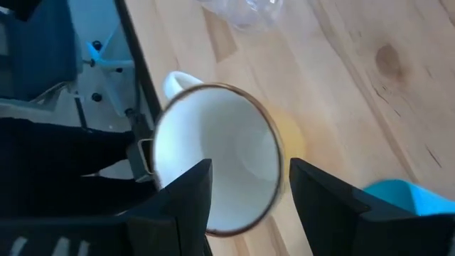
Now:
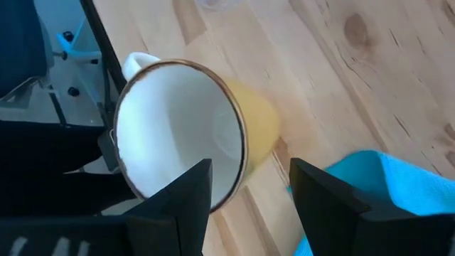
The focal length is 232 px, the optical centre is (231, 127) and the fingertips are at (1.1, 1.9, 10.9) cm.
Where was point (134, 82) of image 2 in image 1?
[176, 101]
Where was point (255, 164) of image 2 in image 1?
[284, 189]
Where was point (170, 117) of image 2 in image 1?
[203, 134]
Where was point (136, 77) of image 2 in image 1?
[178, 96]
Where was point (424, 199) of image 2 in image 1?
out of view
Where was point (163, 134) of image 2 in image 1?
[195, 149]
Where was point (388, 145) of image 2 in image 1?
[416, 173]
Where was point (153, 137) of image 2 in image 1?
[186, 152]
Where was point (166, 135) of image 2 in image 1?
[198, 151]
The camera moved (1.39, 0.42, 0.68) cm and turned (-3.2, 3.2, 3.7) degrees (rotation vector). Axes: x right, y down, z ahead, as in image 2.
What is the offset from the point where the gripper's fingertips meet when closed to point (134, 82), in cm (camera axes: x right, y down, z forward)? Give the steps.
Match in image 1: (176, 101)
Lens distortion: small
Without the rotation = (176, 101) rotated by (3.2, -3.2, -3.7) degrees = (160, 91)
Disparity in x = 160 - 134 = 26 px
Pixels from centre = 160 - 231 = -71 px
Depth = (focal length * move right - pixels from centre * move ahead) / disparity = (232 * 1.39 - (-71) * 0.68) / 26 = (322.48 - (-48.28)) / 26 = 370.76 / 26 = 14.3 cm
Right of the camera = (x - centre x) * depth / focal length = (134 - 231) * 14.3 / 232 = -6.0 cm
Down from the camera = (y - centre y) * depth / focal length = (82 - 127) * 14.3 / 232 = -2.8 cm
From the fingertips = (right, down, depth) - fingertips = (-6.0, -2.8, 14.3) - (1.1, 1.9, 10.9) = (-7.1, -4.7, 3.4) cm
Between the fingers? no
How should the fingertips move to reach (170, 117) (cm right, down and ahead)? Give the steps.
Match in image 1: (203, 134)
Lens distortion: small
Without the rotation = (203, 134) rotated by (3.2, -3.2, -3.7) degrees = (190, 123)
Disparity in x = 190 - 170 = 20 px
Pixels from centre = 190 - 231 = -41 px
Depth = (focal length * move right - pixels from centre * move ahead) / disparity = (232 * 1.39 - (-41) * 0.68) / 20 = (322.48 - (-27.88)) / 20 = 350.36 / 20 = 17.5 cm
Right of the camera = (x - centre x) * depth / focal length = (170 - 231) * 17.5 / 232 = -4.6 cm
Down from the camera = (y - centre y) * depth / focal length = (117 - 127) * 17.5 / 232 = -0.8 cm
From the fingertips = (right, down, depth) - fingertips = (-4.6, -0.8, 17.5) - (1.1, 1.9, 10.9) = (-5.7, -2.7, 6.6) cm
Between the fingers? no
